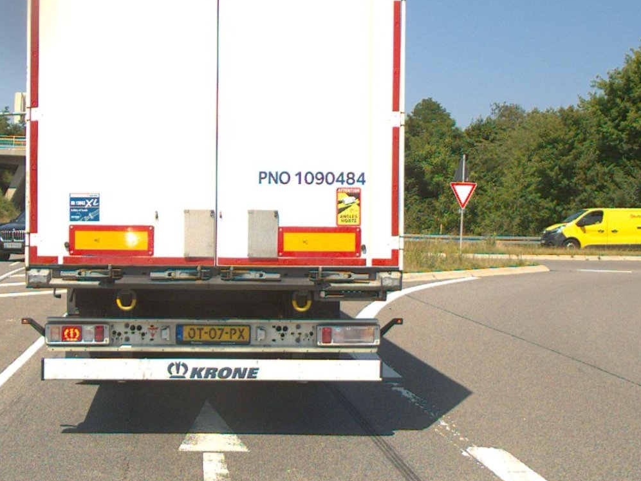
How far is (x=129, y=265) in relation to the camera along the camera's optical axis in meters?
6.93

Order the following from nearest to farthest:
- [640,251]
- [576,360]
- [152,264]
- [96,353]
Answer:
[152,264], [96,353], [576,360], [640,251]

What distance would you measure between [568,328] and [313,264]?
9246 millimetres

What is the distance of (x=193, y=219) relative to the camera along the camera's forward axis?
722 centimetres

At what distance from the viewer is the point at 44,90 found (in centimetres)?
690

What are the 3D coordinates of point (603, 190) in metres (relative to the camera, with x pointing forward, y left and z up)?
(56.04, -14.70, 2.48)

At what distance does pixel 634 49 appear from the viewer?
54.8 m

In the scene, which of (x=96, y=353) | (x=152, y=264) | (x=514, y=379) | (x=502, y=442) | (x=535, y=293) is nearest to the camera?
(x=152, y=264)

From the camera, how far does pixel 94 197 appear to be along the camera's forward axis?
23.7 feet

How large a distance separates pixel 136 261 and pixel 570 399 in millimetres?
4221

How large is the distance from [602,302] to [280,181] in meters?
15.1

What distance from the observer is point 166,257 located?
6.89 m

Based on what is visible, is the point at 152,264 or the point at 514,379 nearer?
the point at 152,264

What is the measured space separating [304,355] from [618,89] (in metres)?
49.0

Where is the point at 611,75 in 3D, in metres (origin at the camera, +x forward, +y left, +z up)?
(54.48, -14.74, 8.01)

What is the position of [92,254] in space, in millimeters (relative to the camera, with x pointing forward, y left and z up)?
(6833, 1518, -86)

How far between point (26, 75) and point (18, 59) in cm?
11

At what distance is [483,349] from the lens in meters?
12.5

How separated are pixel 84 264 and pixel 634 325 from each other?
38.5 ft

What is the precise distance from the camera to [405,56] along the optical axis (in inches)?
279

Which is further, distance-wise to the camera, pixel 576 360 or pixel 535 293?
pixel 535 293

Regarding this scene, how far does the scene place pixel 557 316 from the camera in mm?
17420

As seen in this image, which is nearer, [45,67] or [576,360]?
[45,67]
